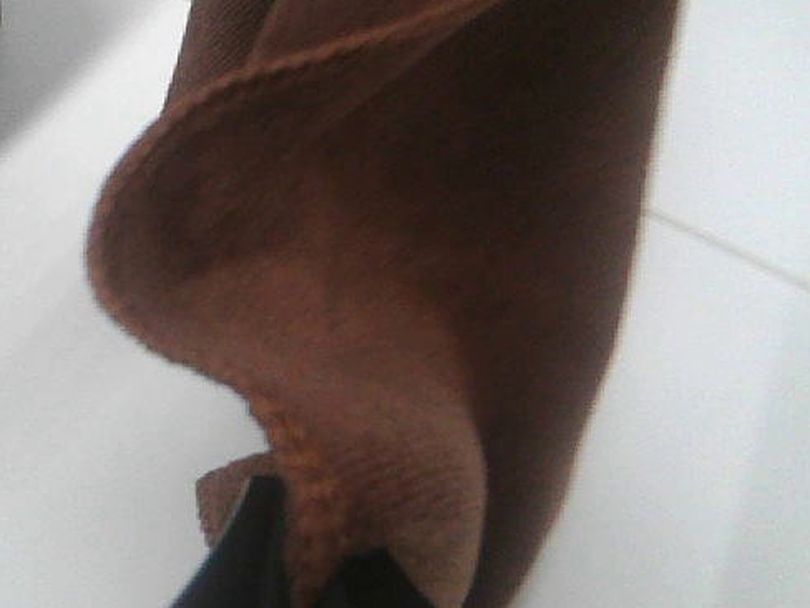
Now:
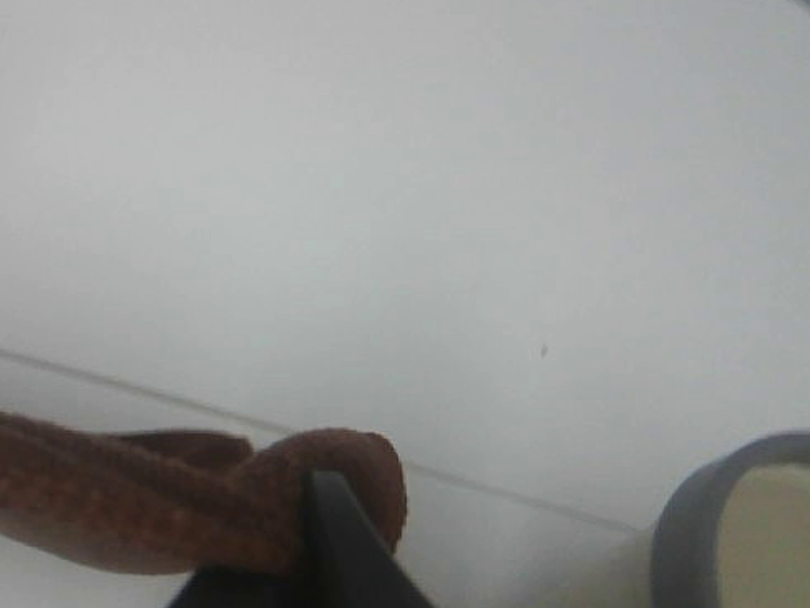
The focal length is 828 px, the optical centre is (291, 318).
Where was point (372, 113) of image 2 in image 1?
out of view
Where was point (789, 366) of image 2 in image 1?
out of view
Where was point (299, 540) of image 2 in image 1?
on the gripper
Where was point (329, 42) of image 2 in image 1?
out of view
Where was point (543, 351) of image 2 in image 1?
out of view
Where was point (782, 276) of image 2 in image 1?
out of view
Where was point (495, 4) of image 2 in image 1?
out of view
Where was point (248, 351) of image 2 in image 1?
out of view
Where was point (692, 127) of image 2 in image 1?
out of view
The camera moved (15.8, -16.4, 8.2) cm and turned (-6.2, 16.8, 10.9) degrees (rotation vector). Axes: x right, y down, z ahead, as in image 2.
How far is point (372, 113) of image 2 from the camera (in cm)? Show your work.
Same point in image 1: out of view, so can't triangulate
Estimated depth ≈ 47.7 cm
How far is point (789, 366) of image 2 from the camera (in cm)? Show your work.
Same point in image 1: out of view, so can't triangulate
Estimated depth ≈ 45.3 cm
